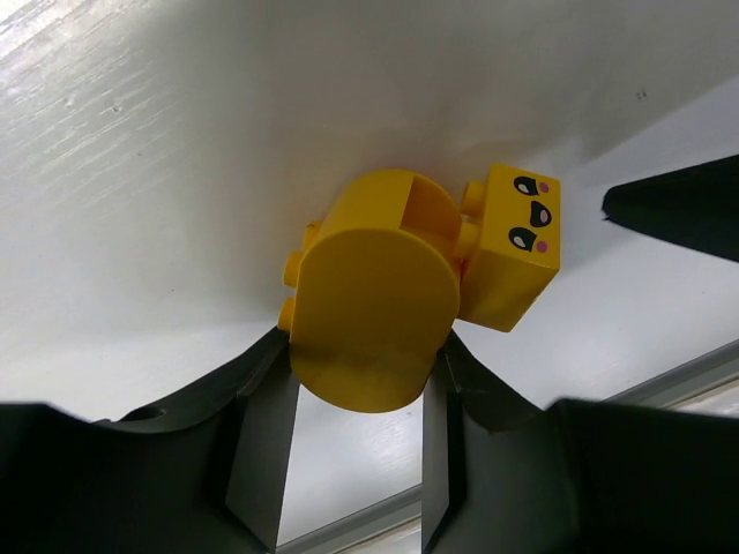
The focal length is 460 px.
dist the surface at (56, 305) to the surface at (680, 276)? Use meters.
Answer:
The distance is about 0.241 m.
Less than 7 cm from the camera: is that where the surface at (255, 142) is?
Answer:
No.
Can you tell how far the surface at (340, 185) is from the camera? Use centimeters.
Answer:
Maybe 12.7 cm.
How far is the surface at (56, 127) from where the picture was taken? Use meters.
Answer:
0.099 m from the camera.
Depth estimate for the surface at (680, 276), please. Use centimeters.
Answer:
I'd say 20.1 cm.
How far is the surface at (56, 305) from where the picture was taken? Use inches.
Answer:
It's 5.1 in away.
